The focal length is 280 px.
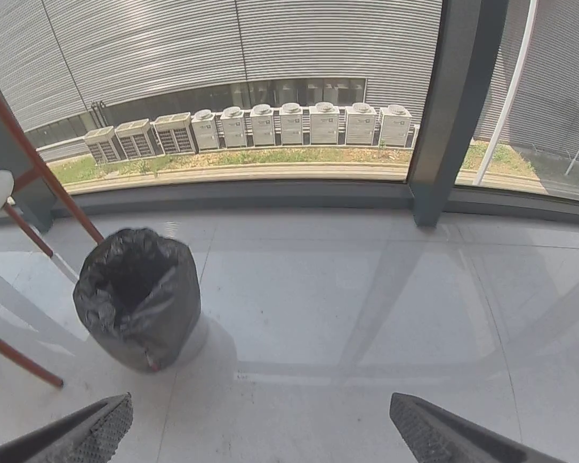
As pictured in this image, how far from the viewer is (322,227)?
85.6 centimetres

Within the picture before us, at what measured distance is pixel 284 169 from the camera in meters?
0.94

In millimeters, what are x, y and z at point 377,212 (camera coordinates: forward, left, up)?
(901, -288, 66)

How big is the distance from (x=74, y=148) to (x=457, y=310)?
1.36 meters

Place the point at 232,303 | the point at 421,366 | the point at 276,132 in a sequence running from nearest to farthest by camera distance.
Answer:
the point at 421,366 < the point at 232,303 < the point at 276,132

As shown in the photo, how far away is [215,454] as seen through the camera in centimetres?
42.3

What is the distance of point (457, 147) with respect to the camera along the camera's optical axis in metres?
0.65

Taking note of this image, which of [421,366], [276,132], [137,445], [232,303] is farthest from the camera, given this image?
[276,132]

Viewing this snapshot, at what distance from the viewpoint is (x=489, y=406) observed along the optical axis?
1.522ft

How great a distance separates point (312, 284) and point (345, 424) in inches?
13.62

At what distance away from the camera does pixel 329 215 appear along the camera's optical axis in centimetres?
89.5

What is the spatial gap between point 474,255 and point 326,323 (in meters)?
0.52

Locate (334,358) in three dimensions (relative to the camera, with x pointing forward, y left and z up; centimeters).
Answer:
(56.9, -10.2, -27.7)

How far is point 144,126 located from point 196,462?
0.95m

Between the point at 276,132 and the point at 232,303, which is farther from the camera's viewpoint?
the point at 276,132

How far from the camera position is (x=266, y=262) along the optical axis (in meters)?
0.77

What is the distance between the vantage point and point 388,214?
0.89 metres

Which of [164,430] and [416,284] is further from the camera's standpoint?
[416,284]

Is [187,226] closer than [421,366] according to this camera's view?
No

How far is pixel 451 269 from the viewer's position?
0.73m

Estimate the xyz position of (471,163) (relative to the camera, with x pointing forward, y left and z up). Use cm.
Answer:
(84.0, -60.5, 23.7)

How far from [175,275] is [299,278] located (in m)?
0.36

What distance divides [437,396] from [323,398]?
0.819 ft
